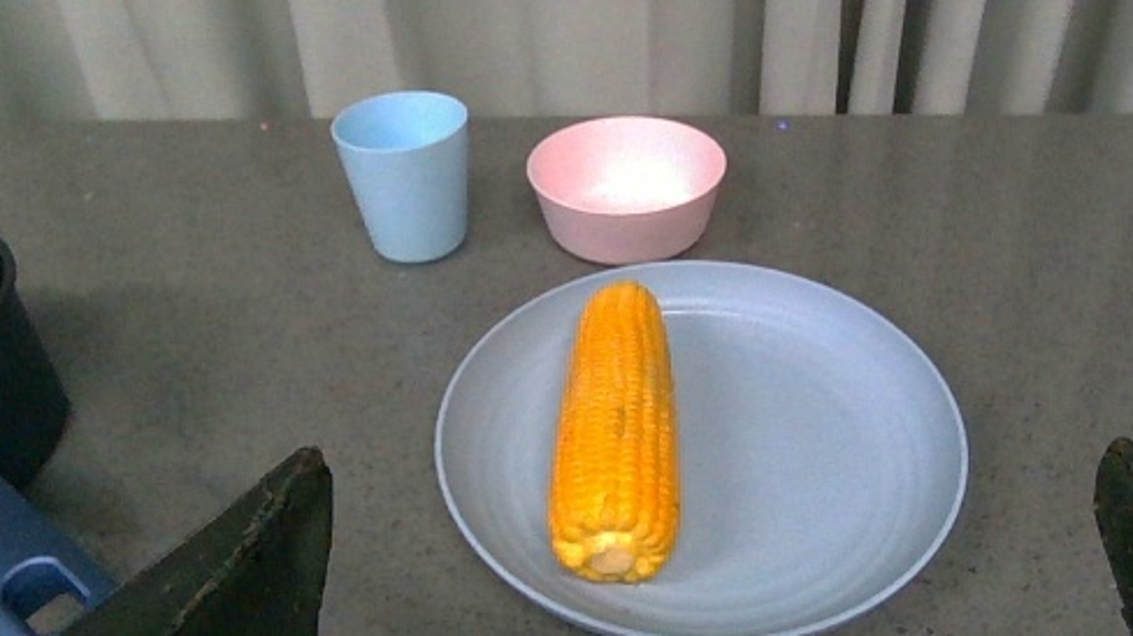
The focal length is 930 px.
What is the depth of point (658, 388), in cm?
38.9
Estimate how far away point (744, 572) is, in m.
0.357
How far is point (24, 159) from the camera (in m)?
0.665
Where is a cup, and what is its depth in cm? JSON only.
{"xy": [393, 182], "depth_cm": 50.4}
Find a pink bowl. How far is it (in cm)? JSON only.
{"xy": [625, 182], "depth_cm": 59.9}
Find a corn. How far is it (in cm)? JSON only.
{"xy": [616, 472], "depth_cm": 34.6}
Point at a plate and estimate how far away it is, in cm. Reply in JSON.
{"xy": [823, 425], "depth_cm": 42.2}
